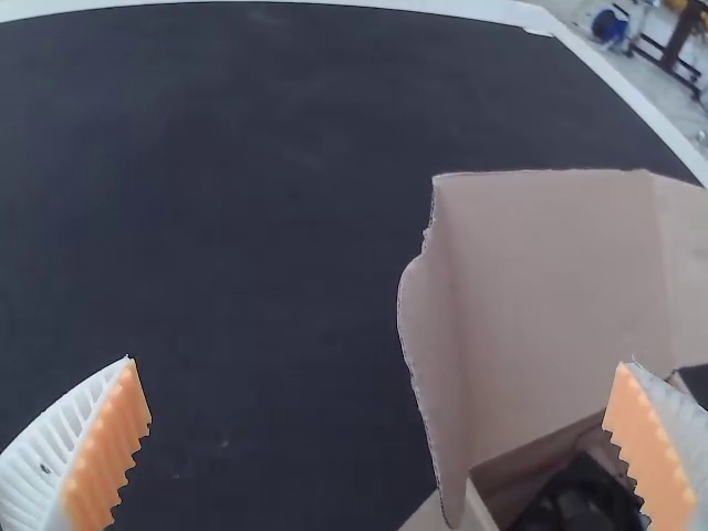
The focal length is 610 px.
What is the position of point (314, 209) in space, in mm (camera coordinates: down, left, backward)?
(-53, 53, -483)

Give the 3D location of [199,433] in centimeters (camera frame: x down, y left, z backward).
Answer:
(8.9, 10.3, -32.4)

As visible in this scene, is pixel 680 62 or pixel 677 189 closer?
pixel 677 189

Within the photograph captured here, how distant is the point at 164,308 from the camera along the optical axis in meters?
0.376

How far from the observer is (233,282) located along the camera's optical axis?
408 millimetres

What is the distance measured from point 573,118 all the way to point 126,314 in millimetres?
623

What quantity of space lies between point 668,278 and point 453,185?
6.29 inches

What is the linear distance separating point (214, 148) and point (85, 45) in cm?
26.4

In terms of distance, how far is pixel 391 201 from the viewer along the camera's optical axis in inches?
20.32

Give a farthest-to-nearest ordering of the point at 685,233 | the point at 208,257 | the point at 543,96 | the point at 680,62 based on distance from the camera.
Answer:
the point at 680,62 → the point at 543,96 → the point at 208,257 → the point at 685,233

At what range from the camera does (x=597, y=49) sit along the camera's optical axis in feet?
12.543

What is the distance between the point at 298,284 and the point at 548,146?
38.8cm

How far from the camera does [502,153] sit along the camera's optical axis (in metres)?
0.631

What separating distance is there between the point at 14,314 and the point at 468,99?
1.828ft

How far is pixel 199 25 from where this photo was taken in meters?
0.666

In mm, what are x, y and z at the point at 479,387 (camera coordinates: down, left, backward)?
(48, -42, -260)

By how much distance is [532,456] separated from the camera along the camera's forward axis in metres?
0.303

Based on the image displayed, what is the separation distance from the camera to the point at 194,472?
30.5 cm

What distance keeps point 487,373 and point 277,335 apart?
0.169 metres

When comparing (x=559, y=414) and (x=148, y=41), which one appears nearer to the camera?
(x=559, y=414)

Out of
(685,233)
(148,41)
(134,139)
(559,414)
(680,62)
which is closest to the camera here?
(559,414)

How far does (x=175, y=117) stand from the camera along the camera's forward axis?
1.709ft
